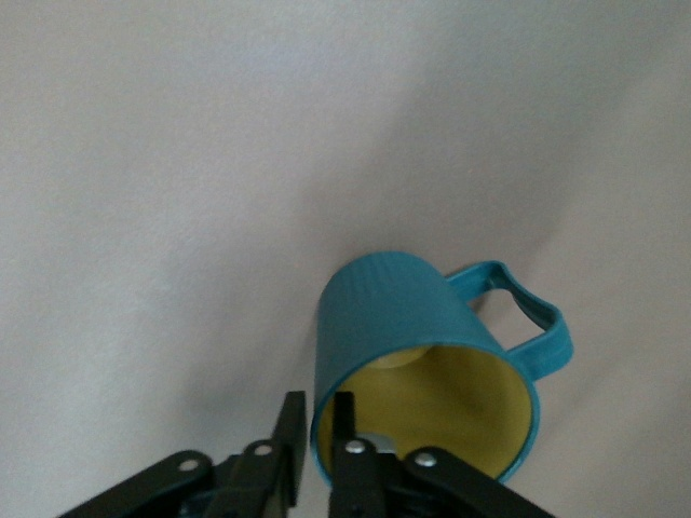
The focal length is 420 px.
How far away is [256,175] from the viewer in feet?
0.671

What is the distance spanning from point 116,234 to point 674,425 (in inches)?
14.67

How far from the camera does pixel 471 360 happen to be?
0.197 m

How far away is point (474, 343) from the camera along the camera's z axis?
0.451 ft

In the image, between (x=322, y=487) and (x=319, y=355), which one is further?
(x=322, y=487)

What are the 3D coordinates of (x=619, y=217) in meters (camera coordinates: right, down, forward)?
(0.151, -0.024, 0.231)

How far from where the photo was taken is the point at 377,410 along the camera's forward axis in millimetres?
200

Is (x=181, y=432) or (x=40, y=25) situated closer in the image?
(x=40, y=25)

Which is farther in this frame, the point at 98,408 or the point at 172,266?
the point at 98,408

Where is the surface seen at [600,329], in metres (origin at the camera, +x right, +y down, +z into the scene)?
(0.155, 0.042, 0.254)

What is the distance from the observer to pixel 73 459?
0.811ft

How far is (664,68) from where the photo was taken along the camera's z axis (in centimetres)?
20.6

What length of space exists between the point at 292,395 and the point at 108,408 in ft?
0.483

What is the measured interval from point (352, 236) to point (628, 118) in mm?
155

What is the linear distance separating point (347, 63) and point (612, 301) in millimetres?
205

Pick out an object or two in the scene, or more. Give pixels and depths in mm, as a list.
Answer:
- teal cup (420,356): 231 mm

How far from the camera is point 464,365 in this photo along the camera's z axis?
20.1cm

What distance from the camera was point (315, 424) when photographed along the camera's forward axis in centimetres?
13.8
